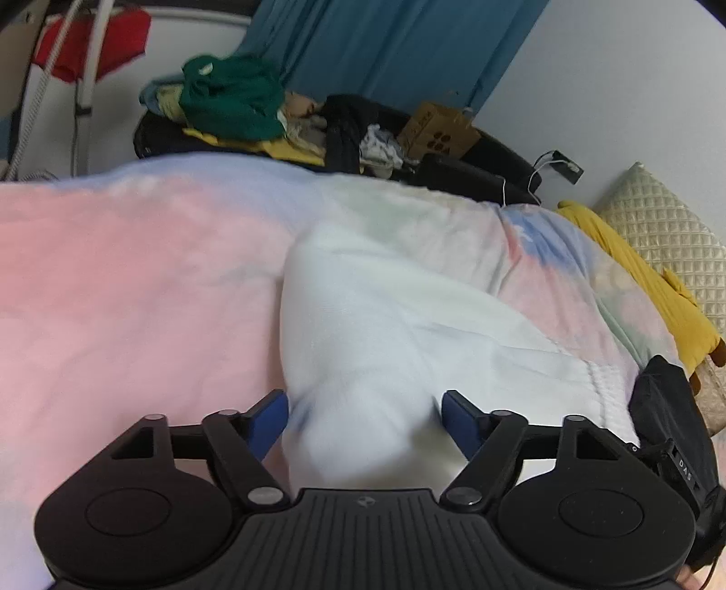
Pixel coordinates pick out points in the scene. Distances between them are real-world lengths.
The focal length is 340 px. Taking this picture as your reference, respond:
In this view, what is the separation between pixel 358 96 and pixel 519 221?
2.593ft

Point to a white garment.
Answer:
(389, 327)

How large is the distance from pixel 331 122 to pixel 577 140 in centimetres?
116.2

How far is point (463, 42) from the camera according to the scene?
1.28 m

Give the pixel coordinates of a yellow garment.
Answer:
(669, 302)

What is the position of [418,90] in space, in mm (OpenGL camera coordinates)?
(265, 1170, -1454)

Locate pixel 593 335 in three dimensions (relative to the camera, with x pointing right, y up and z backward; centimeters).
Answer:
(45.0, -3.6, -56.4)

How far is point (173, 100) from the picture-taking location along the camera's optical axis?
0.82 meters

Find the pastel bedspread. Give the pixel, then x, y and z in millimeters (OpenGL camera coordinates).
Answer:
(135, 272), at (-190, 37, -231)

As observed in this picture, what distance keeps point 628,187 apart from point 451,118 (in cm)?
86.9

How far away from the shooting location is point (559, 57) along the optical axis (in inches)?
46.31

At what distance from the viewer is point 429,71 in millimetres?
1384

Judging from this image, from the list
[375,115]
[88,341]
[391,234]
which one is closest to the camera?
[88,341]

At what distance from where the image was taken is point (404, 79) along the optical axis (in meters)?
1.38

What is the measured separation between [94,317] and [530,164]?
1.83 metres

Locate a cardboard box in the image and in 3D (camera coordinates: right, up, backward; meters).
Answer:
[438,129], at (0.341, 0.895, -1.422)

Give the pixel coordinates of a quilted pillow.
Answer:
(671, 240)

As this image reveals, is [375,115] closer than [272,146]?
No

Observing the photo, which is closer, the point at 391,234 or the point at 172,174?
the point at 172,174

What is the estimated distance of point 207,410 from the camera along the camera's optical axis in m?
0.19

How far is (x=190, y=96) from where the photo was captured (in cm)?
75.8

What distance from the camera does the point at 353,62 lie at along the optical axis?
4.033 ft
